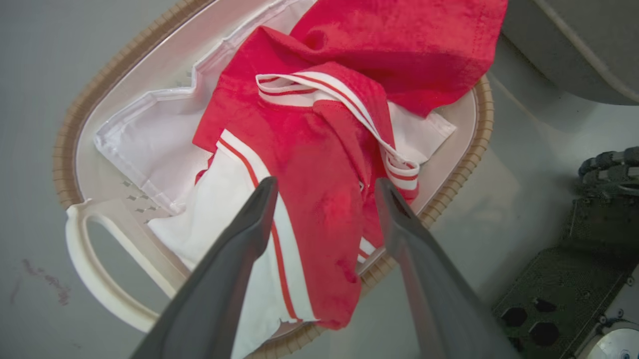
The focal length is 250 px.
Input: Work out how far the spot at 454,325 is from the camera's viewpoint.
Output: 53 mm
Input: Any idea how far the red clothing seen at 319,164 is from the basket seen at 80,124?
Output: 173 mm
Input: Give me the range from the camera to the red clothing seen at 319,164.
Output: 164 mm
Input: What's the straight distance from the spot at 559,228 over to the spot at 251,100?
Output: 461 mm
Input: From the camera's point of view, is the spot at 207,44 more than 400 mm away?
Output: no
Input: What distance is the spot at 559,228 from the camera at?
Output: 348 mm
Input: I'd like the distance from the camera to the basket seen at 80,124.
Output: 164 mm
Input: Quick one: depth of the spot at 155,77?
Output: 193 mm
